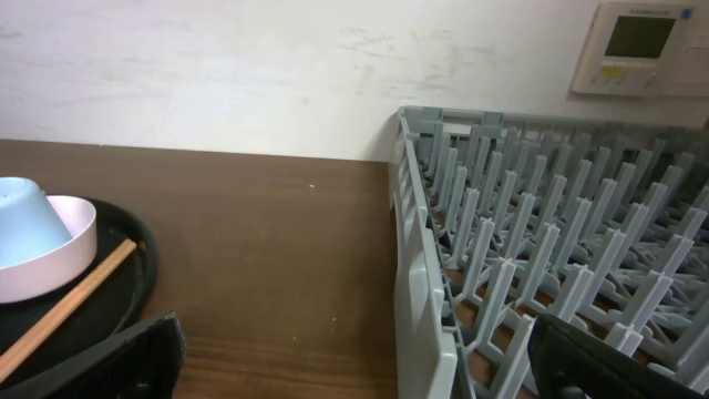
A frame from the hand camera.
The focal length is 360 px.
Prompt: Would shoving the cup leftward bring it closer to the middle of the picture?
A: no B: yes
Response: A

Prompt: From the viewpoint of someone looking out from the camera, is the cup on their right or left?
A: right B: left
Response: B

